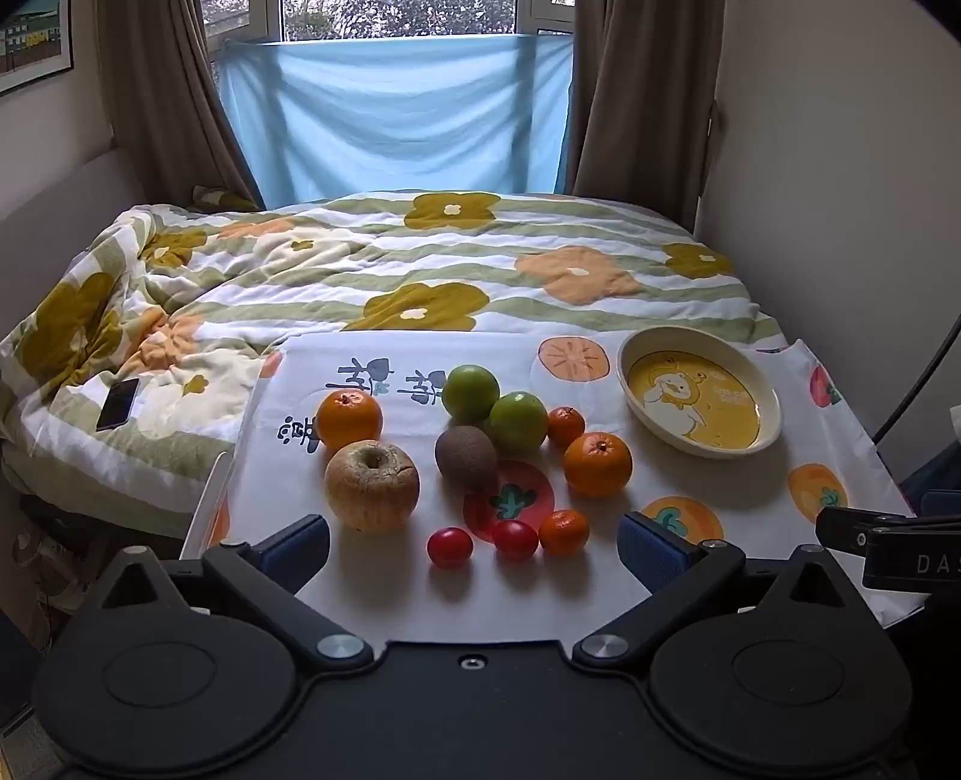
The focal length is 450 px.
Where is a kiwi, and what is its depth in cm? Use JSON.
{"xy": [465, 456], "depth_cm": 36.2}
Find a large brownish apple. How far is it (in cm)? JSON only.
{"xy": [372, 480], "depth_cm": 30.7}
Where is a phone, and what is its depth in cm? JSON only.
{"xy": [115, 413], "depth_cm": 65.8}
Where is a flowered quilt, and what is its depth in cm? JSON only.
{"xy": [178, 299], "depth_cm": 91.9}
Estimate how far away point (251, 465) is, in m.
0.384
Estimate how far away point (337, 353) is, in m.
0.498
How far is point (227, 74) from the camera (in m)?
1.103
